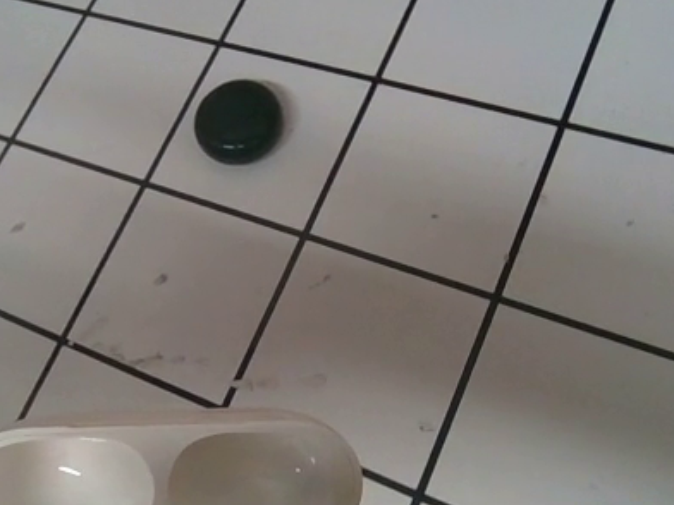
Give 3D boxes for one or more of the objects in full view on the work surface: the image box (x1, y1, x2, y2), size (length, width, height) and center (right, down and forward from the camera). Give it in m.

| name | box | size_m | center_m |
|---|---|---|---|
| dark green round magnet | [194, 79, 284, 165] | [0.047, 0.045, 0.017] | [-0.053, -0.068, 0.380] |

